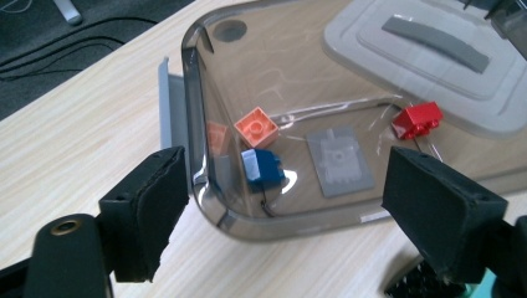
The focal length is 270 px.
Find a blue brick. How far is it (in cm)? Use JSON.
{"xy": [262, 168], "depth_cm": 23.8}
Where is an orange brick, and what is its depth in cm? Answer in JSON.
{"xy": [256, 127], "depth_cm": 26.9}
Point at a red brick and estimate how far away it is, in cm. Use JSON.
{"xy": [418, 118], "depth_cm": 25.2}
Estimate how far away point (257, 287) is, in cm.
23.0
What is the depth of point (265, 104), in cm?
30.7
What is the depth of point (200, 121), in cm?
15.7
